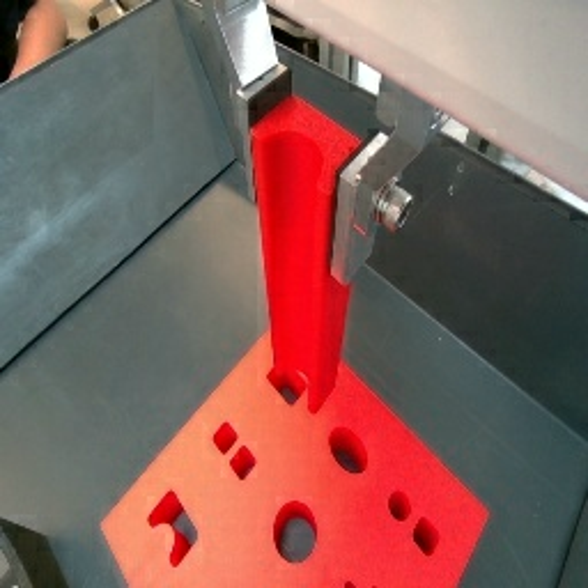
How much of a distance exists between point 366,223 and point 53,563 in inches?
14.71

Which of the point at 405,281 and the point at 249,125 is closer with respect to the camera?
the point at 249,125

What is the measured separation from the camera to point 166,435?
0.377 meters

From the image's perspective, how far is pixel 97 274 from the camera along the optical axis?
0.471 meters

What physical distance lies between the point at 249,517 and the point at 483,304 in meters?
0.270

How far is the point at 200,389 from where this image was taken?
39.9 centimetres

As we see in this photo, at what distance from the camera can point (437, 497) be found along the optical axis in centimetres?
29.0

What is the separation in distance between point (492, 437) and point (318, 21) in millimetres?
371

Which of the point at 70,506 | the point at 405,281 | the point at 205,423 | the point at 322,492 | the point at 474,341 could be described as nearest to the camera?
the point at 322,492

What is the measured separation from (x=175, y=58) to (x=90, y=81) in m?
0.122

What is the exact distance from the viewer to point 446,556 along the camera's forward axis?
27.1 centimetres

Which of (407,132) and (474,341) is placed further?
(474,341)

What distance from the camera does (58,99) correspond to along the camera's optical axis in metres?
0.459

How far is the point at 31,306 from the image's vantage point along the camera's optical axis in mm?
437

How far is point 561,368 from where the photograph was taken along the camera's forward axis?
0.329 m

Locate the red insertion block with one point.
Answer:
(230, 494)

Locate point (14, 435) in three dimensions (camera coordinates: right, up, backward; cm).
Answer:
(-29.7, -11.6, -38.7)

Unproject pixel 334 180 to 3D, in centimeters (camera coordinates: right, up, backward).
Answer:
(1.6, 2.8, -11.9)
